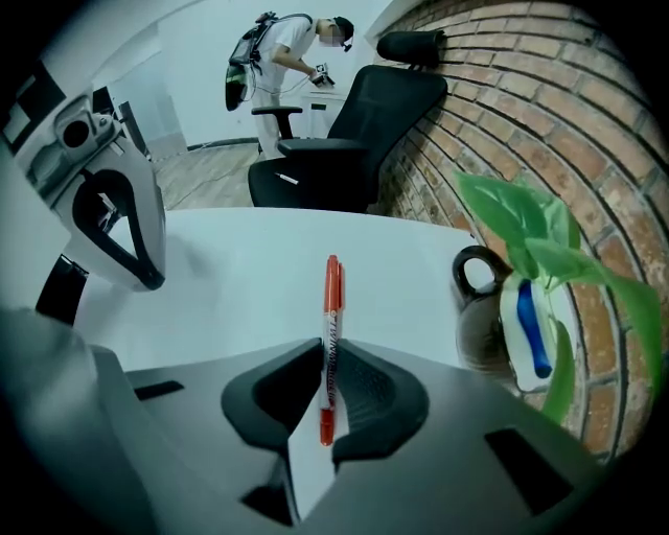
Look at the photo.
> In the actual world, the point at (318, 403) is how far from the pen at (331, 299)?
86 mm.
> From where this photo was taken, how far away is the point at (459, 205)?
336 mm.
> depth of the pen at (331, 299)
120 mm.
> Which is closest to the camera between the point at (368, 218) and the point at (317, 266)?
The point at (317, 266).
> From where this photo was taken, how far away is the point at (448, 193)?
371 mm.
